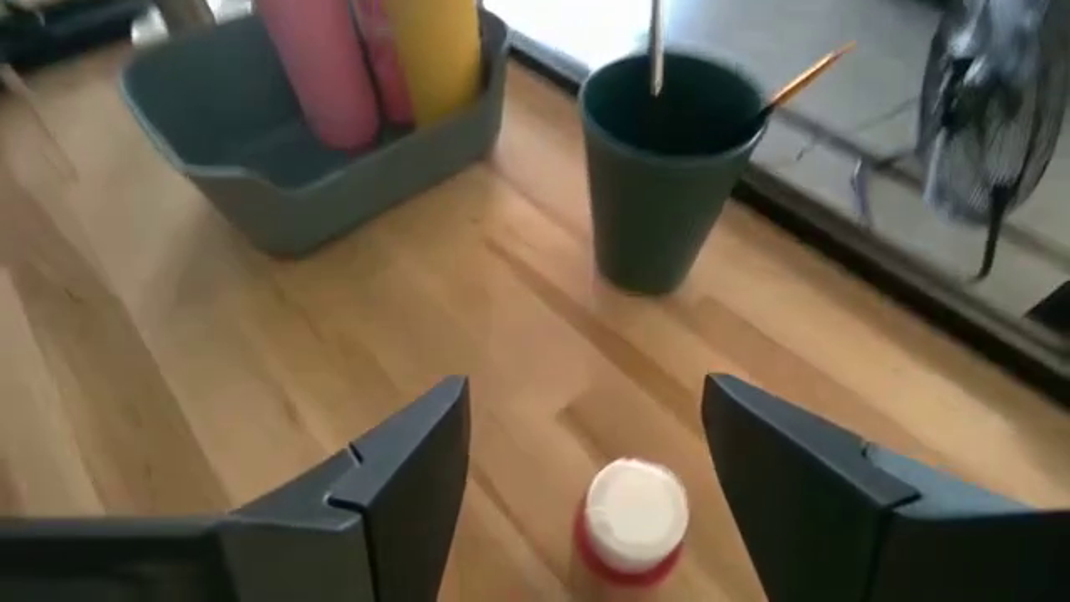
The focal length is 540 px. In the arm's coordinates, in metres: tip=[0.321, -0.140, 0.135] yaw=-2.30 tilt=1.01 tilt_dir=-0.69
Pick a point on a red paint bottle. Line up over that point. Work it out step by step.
Red paint bottle: pixel (632, 522)
Spot straight below the gripper: (596, 476)
Gap right in the picture ≈ 0.009 m
Gap up in the picture ≈ -0.013 m
Picture right, in the arm's axes = (cos(yaw), sin(yaw)) = (cos(-2.30), sin(-2.30)) = (-0.666, -0.746)
Picture up, in the arm's axes = (-sin(yaw), cos(yaw)) = (0.746, -0.666)
Move = gap right × picture right + gap up × picture up = 0.009 × (-0.666, -0.746) + (-0.013) × (0.746, -0.666) = (-0.016, 0.002) m
New position = tip + move = (0.321, -0.140) + (-0.016, 0.002) = (0.305, -0.138) m
Length of the move = √((-0.016)² + 0.002²) = 0.016 m
Already lined up (within 0.02 m)? 0.016 < 0.02, so yes
